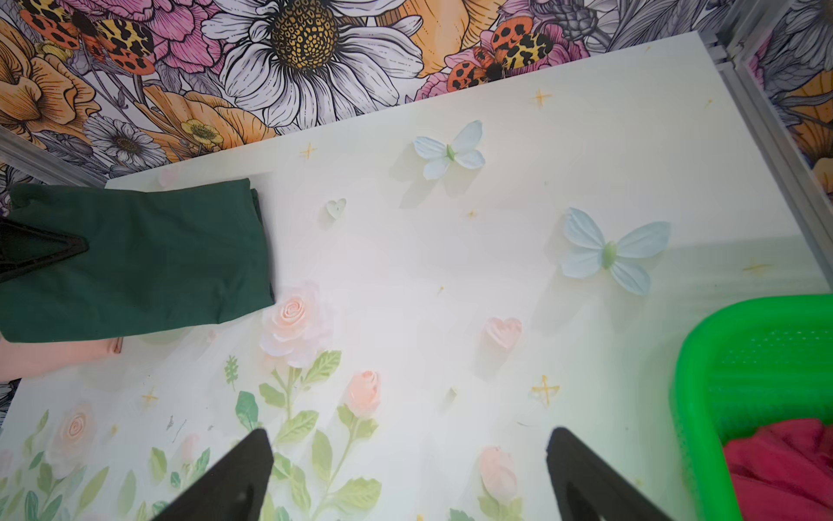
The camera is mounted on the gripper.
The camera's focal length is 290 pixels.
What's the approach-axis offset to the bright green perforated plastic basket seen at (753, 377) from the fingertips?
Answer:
13 centimeters
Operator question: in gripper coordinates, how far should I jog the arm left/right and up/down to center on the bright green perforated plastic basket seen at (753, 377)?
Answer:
29 centimeters right / 10 centimeters down
